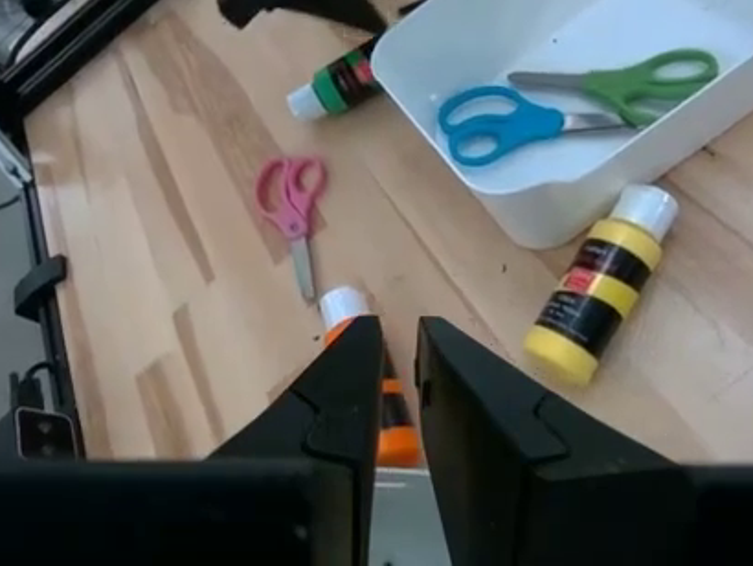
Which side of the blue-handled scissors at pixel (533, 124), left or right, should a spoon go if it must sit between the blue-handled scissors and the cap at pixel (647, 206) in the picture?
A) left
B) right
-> B
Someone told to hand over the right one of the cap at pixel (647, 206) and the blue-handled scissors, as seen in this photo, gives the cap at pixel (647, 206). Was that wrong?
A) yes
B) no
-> B
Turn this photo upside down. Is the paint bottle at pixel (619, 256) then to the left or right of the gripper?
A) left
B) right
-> A
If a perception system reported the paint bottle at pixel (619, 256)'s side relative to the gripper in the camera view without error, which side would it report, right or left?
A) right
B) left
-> A
